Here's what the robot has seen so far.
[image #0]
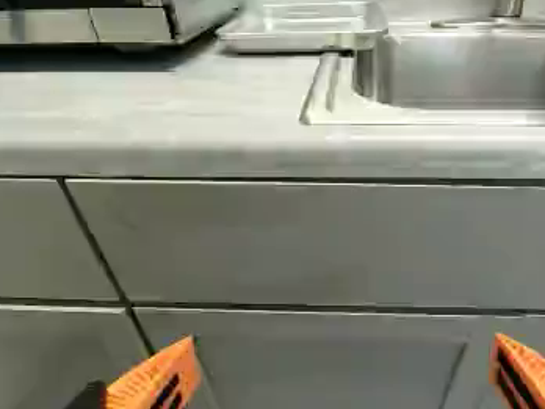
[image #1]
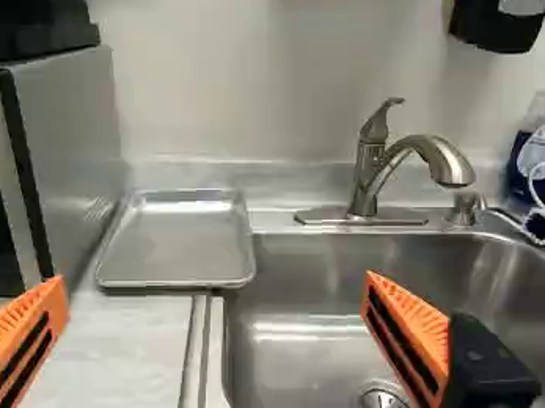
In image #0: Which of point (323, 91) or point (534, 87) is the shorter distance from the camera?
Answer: Point (323, 91), it seems.
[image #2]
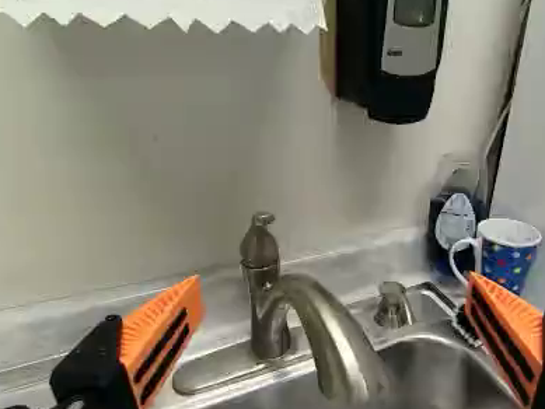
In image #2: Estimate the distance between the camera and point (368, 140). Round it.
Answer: Approximately 51 cm.
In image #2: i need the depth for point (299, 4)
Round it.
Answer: Estimated at 25 cm.
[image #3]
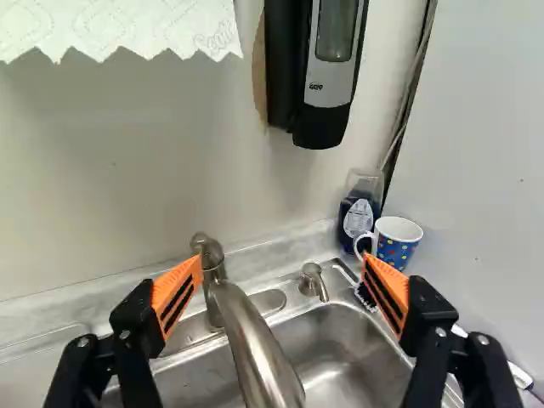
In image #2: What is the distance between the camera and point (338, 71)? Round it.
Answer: 46 cm.
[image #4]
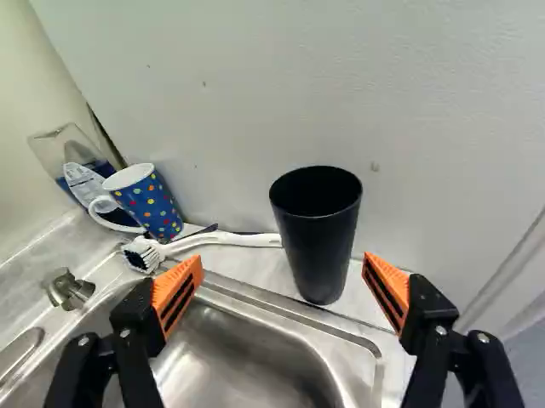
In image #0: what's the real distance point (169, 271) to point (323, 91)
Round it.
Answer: Looks like 24 cm.
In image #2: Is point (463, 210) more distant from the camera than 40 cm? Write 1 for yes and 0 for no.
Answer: 1
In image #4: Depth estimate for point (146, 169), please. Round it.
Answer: Depth: 38 cm.
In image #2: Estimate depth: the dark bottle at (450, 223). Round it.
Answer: Depth: 52 cm.
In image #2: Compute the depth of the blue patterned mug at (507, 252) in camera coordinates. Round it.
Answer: It's 43 cm away.
